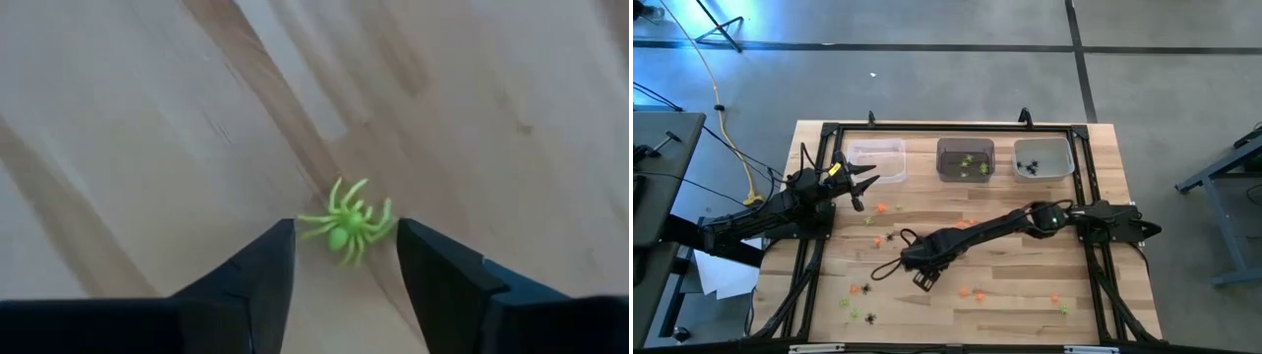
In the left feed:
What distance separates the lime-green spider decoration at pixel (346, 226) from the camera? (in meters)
0.113 meters
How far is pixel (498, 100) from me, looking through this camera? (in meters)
0.098 meters
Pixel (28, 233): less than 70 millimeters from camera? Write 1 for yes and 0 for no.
0
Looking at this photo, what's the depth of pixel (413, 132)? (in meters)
0.104 meters
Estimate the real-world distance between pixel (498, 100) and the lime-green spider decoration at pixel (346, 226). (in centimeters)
6.4 centimeters
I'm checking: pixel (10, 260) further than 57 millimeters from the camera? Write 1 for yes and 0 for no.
1
